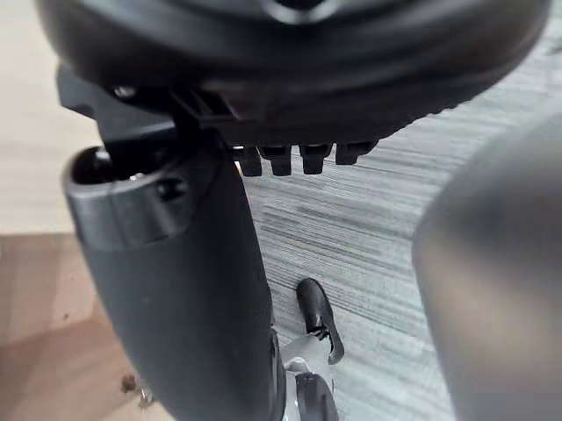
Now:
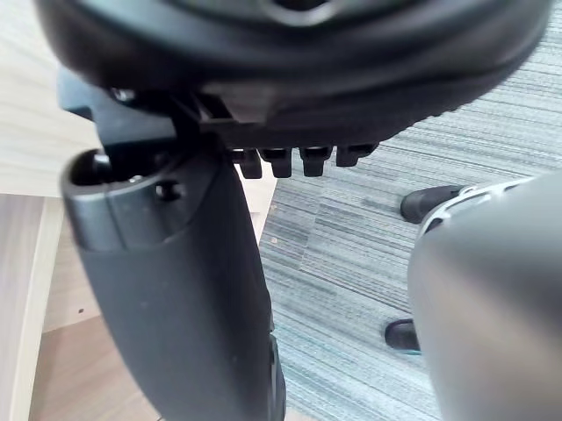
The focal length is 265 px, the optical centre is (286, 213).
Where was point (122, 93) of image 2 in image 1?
on the gripper
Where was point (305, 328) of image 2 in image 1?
hidden
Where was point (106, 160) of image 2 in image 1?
on the gripper
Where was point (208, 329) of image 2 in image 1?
on the gripper
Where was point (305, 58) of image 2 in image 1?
on the gripper
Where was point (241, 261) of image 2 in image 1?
on the gripper
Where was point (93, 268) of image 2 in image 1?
on the gripper
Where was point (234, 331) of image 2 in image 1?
on the gripper
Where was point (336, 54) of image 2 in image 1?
on the gripper
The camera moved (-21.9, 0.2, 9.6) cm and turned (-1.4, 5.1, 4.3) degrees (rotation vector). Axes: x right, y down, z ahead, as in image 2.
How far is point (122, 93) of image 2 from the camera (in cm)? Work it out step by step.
Same point in image 1: it moves with the camera, so can't triangulate
Depth ≈ 5.3 cm
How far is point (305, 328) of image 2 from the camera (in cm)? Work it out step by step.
Same point in image 1: hidden, so can't triangulate
Depth ≈ 61.7 cm
